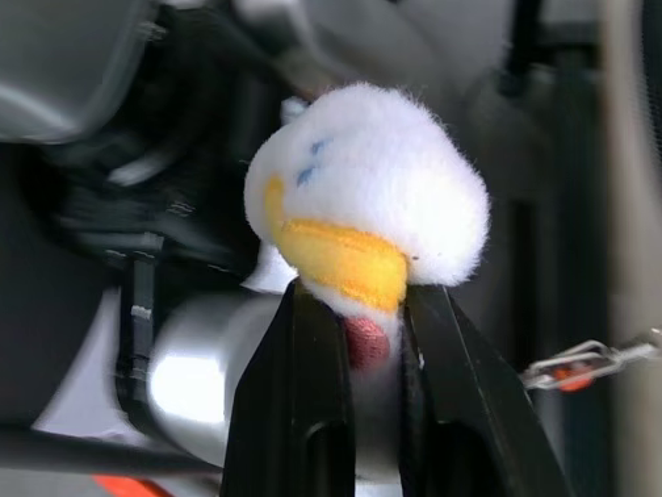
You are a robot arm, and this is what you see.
### How distant is the spot at pixel (355, 397) from the white-yellow charm at (368, 205)?
2.7 centimeters.

### How distant is the spot at pixel (304, 288) from the spot at pixel (464, 346)?
2.4 centimeters.

### How distant is the spot at pixel (417, 333) from the spot at pixel (438, 285)?
1.3 centimeters.

### How distant is the spot at pixel (406, 113) from the spot at pixel (321, 291)?
3.0 centimeters.

### Give me the depth of the white-yellow charm at (368, 205).
7.2 centimeters.

### Work out how far the spot at pixel (355, 397) is from the camera's viewpoint.
7.4 centimeters.

### camera to the spot at pixel (464, 346) distance pls
7.0 centimeters.

